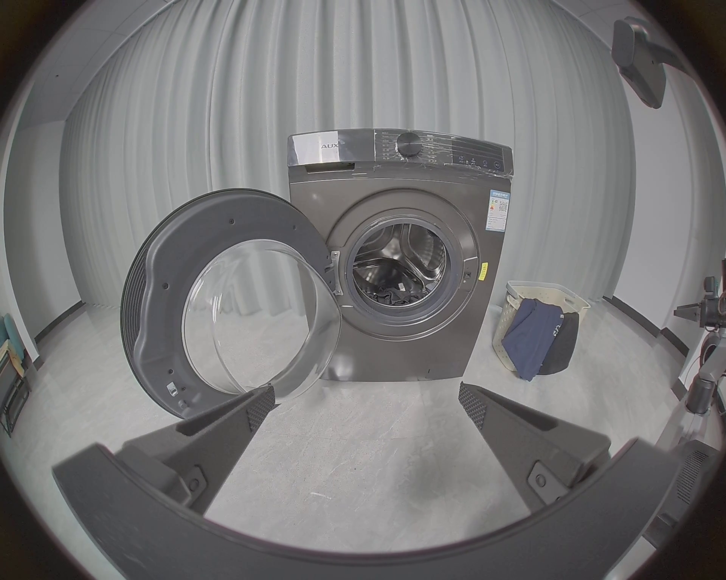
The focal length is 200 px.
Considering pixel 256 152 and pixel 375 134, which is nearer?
pixel 375 134

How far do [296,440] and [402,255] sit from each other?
0.797 m

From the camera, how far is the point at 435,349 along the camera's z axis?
64.8cm

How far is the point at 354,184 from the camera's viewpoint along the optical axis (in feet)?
1.433

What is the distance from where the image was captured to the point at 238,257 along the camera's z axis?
0.880ft

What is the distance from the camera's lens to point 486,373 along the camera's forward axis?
0.743m

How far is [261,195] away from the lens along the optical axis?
0.930 ft

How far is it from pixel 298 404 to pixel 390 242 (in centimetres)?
72.6

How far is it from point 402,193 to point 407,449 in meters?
0.735

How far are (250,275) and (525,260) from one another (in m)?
1.521

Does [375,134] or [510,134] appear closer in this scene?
[375,134]

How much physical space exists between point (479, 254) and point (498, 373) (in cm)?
59.7

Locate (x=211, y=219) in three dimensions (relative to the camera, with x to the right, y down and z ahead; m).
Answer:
(-0.207, -0.095, 0.219)

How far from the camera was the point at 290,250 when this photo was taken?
364 mm

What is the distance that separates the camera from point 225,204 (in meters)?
0.232

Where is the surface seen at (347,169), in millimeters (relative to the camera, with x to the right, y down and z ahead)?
(-36, -286, 422)

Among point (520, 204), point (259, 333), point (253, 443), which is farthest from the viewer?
point (520, 204)

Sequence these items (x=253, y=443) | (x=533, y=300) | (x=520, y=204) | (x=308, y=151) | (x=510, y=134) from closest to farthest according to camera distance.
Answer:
(x=308, y=151) < (x=253, y=443) < (x=533, y=300) < (x=510, y=134) < (x=520, y=204)

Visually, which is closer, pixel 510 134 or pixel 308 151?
pixel 308 151

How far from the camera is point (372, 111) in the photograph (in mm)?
765

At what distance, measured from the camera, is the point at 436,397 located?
0.664 meters

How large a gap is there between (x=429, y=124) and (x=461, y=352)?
1.042m

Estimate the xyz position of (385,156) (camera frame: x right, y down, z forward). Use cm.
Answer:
(5.1, -30.7, 39.9)
